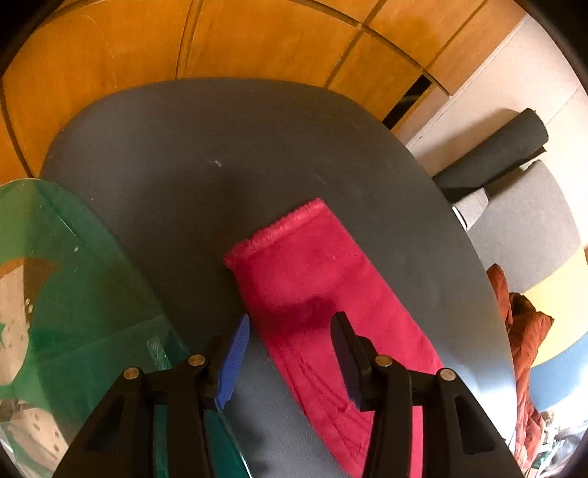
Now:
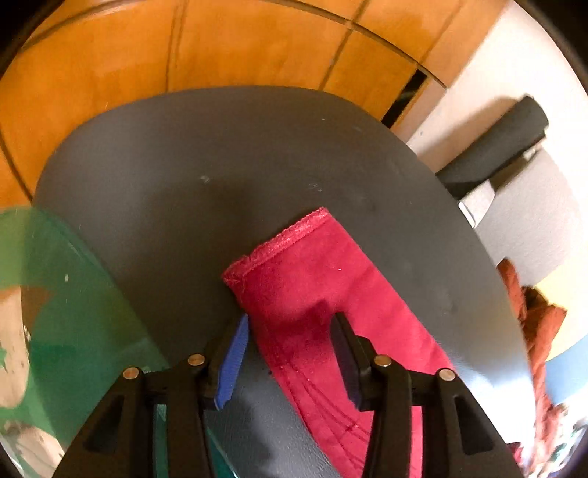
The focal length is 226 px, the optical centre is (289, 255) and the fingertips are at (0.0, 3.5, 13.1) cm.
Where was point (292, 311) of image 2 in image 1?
[290, 296]
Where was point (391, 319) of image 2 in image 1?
[382, 307]
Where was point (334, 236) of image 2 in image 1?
[330, 227]
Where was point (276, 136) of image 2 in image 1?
[280, 130]
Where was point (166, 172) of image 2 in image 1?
[173, 156]
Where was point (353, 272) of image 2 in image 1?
[347, 262]
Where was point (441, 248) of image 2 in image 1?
[433, 247]
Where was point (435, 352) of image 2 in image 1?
[422, 342]
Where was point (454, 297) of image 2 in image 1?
[444, 295]
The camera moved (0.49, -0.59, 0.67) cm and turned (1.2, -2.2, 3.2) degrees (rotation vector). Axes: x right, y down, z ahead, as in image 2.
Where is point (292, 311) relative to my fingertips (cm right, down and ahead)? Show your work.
Same point in image 1: (290, 296)
Lens distortion: too large to triangulate
Estimated depth ≈ 12.8 cm
Right of the camera = (x − centre x) × depth / focal length = (292 − 289) × 12.8 / 226 = 0.2 cm
Down from the camera = (y − centre y) × depth / focal length = (311 − 255) × 12.8 / 226 = 3.2 cm
From the fingertips = (right, down, depth) − fingertips = (0.2, 3.2, 12.8) − (0.0, 3.5, 13.1) = (0.2, -0.3, -0.3) cm
Between the fingers? yes
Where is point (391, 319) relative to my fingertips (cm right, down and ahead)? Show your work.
Same point in image 1: (382, 307)
Lens distortion: too large to triangulate
Estimated depth ≈ 14.3 cm
Right of the camera ≈ 7.1 cm
Down from the camera ≈ 4.5 cm
From the fingertips = (right, down, depth) − fingertips = (7.1, 4.5, 14.3) − (0.0, 3.5, 13.1) = (7.1, 1.0, 1.2) cm
Between the fingers? no
